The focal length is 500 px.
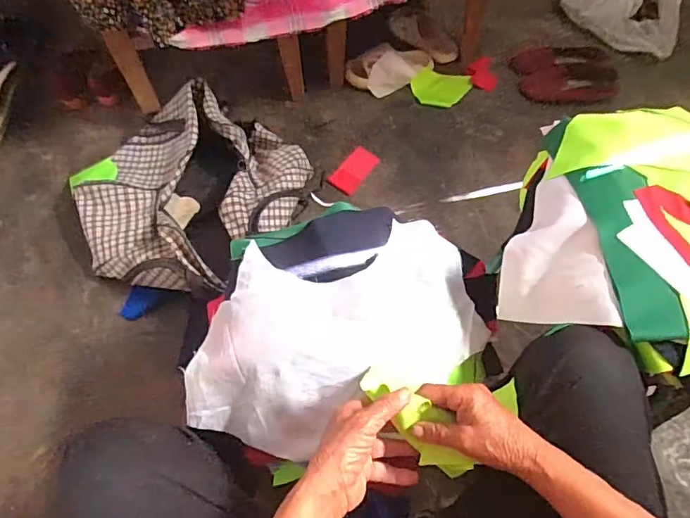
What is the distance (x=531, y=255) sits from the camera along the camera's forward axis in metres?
0.59

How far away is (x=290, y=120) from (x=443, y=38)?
488 millimetres

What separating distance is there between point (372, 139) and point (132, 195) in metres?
0.57

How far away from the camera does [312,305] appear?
2.074 ft

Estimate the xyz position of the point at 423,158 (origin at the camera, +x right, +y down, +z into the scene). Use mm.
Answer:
(190, -243, 1213)

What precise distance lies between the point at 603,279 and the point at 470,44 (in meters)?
0.98

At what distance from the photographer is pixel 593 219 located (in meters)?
0.57

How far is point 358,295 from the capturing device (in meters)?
0.63

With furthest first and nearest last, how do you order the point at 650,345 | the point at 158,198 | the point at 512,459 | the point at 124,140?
the point at 124,140
the point at 158,198
the point at 650,345
the point at 512,459

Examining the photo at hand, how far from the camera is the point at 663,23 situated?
1.41 m

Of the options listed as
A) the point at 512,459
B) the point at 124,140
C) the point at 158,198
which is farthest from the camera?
the point at 124,140

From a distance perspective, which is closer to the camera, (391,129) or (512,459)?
(512,459)

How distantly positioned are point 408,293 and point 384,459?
0.697ft

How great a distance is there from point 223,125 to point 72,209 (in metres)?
0.38

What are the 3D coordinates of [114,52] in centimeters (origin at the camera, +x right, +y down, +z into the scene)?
(-47.8, -42.8, 103.8)

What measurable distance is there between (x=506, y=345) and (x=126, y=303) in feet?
2.39

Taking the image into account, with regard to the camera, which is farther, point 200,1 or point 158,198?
point 158,198

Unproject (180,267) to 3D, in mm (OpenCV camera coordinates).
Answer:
(-308, 16, 937)

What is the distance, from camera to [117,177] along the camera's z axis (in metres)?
1.08

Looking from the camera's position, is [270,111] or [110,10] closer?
[110,10]

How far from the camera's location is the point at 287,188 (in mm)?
1070

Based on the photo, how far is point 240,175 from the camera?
1077mm

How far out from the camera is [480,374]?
0.66 meters
